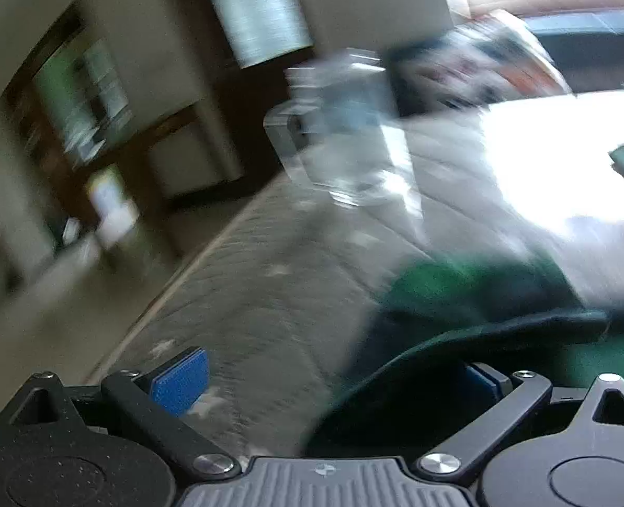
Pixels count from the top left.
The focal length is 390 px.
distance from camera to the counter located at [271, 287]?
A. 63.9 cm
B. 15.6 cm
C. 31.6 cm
C. 31.6 cm
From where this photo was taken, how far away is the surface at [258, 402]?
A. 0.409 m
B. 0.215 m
B. 0.215 m
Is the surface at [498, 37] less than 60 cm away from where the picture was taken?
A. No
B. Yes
A. No
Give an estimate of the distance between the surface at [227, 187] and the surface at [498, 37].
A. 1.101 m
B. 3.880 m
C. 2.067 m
C. 2.067 m
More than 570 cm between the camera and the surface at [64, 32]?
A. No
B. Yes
A. No
